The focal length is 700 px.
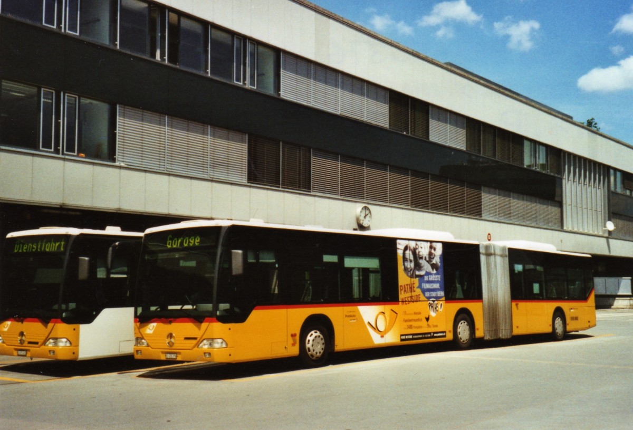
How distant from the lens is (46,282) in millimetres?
14219

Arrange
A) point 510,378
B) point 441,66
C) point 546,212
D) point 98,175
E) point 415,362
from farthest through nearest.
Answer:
point 546,212
point 441,66
point 98,175
point 415,362
point 510,378

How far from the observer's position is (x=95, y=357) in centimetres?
1434

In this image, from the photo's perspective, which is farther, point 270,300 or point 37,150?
point 37,150

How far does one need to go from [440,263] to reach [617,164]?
38375mm

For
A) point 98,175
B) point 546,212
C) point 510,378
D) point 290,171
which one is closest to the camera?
point 510,378

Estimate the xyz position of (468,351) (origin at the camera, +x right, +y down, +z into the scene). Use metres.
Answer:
(4.12, 3.70, 19.08)

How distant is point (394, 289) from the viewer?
56.9 feet

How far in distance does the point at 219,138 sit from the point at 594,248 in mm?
33624

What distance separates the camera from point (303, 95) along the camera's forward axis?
88.2 ft

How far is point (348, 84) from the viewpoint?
29078 mm

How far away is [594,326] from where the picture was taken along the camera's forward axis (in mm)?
25797

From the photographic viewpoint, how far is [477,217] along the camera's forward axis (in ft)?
122

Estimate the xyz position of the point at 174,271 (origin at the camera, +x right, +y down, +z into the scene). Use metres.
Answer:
(-2.68, 1.06, 13.23)

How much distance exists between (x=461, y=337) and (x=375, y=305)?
13.5 ft

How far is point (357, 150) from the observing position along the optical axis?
29516mm

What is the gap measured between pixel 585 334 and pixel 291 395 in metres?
19.2

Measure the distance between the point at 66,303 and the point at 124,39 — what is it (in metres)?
9.60

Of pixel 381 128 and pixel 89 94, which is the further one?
pixel 381 128

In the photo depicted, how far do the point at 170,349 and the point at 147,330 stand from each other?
70 centimetres

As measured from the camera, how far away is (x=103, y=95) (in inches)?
787

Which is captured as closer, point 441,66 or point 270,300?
point 270,300

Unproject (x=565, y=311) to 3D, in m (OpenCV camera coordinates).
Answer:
(8.55, 3.31, 24.08)
